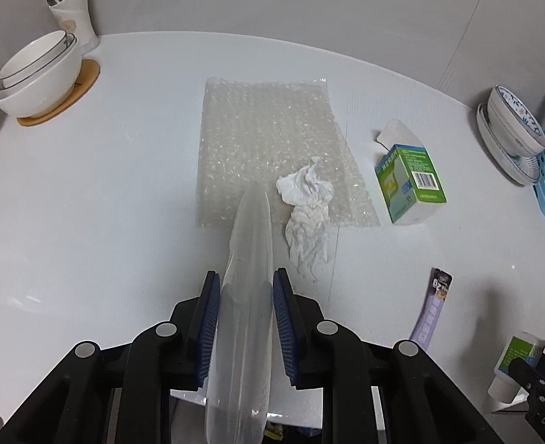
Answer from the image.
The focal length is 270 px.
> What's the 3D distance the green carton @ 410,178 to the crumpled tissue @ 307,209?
~4.5 inches
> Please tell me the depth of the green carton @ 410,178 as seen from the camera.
~9.7 inches
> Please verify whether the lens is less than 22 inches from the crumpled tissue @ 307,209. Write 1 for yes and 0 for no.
1
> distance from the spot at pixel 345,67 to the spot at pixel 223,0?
~9.9 inches
